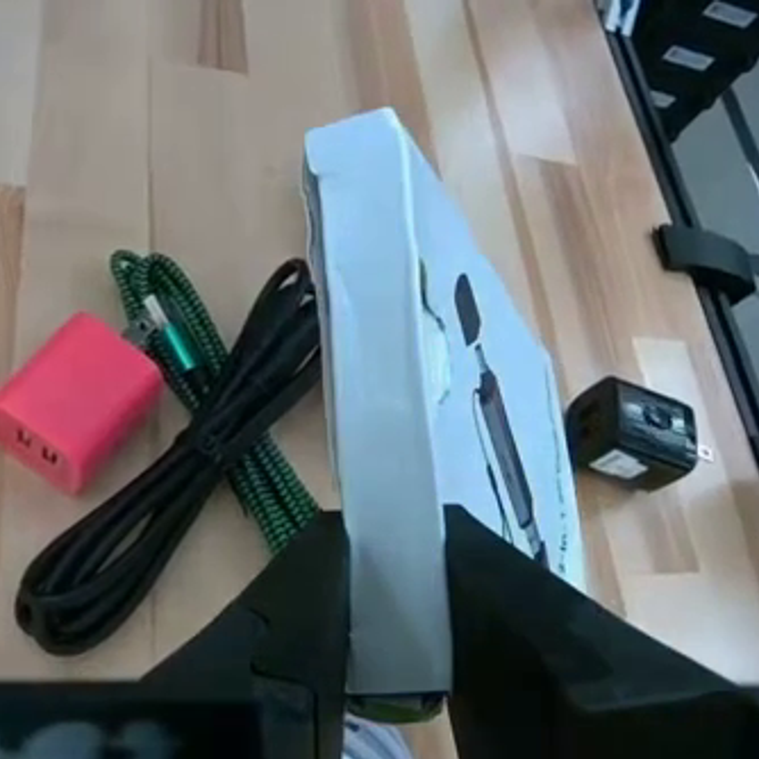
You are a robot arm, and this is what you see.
If the white carded package gets picked up only if it is not farther from the camera than the pink cube charger, does the white carded package get picked up?
a: no
b: yes
=> b
If someone pokes the right side of the white carded package from the camera's perspective, does it slide closer or farther with respect to the pink cube charger?
a: farther
b: closer
=> b
Of the pink cube charger and the white carded package, is the pink cube charger the one that isn't nearer the camera?
a: yes
b: no
=> a
To slide the pink cube charger toward the white carded package, which way should I push it, left or right, from the camera's view?
a: right
b: left
=> a
